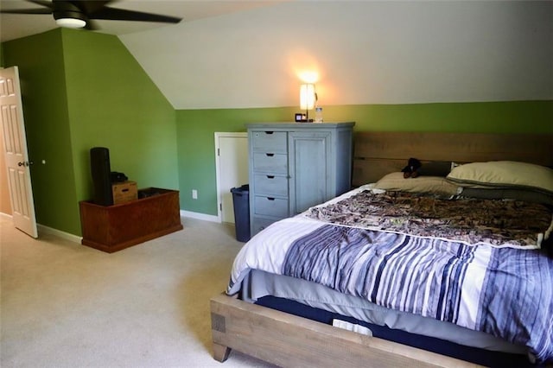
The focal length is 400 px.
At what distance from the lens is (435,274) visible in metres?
1.64

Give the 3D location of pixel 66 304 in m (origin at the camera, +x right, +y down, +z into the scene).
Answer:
(-1.52, 0.87, 2.92)

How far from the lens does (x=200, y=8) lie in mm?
3229

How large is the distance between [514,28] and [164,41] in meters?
3.12

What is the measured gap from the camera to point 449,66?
315 cm

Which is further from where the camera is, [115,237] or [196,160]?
[196,160]

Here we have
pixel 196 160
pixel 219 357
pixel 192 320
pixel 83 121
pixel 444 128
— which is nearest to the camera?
pixel 219 357

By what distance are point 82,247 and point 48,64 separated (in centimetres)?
190

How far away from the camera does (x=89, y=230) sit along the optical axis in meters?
4.15

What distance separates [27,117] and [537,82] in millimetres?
5031

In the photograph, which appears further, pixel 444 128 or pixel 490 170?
pixel 444 128

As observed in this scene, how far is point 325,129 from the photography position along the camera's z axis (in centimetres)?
348

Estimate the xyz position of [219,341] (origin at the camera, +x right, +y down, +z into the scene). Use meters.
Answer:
(-0.31, 0.85, 2.18)

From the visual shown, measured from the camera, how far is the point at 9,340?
2.47 m

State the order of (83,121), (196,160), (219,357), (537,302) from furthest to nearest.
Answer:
(196,160) → (83,121) → (219,357) → (537,302)

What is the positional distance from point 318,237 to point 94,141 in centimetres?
317

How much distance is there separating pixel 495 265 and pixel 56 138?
4213 mm

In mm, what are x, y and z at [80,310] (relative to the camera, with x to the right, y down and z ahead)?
(-1373, 888, 2828)

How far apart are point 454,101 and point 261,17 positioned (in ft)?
5.83

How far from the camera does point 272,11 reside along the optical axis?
10.6ft

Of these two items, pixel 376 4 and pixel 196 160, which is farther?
pixel 196 160

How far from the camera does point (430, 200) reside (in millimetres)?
2896

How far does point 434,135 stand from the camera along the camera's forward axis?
3494 mm
